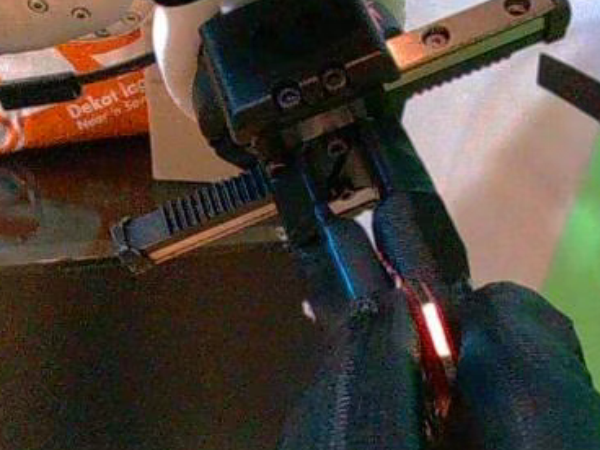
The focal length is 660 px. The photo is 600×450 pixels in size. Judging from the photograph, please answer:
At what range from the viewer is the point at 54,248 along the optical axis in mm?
546

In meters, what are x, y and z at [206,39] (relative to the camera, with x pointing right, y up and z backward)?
(-0.019, 0.039, -0.144)

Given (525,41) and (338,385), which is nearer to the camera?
(338,385)

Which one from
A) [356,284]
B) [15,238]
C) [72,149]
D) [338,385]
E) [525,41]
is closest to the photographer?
[338,385]

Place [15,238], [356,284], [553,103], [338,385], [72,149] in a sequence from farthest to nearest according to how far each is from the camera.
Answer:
[72,149] → [15,238] → [553,103] → [356,284] → [338,385]

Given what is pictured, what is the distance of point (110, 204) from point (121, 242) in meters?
0.455

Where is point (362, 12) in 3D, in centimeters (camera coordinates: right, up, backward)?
(1.3, 4.4, -13.9)

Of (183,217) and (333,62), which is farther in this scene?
(183,217)

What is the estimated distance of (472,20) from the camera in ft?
0.471

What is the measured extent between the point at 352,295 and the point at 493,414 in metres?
0.054

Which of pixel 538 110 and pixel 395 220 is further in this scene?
pixel 538 110

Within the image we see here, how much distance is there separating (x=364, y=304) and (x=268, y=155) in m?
0.065

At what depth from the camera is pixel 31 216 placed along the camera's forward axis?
22.44 inches

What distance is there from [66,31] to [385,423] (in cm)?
18.5

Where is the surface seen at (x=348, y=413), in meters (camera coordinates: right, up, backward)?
(0.005, -0.019, -0.065)

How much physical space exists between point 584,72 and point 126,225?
0.234m

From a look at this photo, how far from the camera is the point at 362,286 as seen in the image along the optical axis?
0.392 ft

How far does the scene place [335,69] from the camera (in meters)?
0.136

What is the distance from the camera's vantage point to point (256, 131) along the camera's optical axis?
0.136m

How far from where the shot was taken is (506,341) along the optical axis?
0.242 ft

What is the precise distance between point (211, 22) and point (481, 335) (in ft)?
0.320

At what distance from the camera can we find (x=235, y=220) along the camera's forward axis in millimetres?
162

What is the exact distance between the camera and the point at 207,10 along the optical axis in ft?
0.489
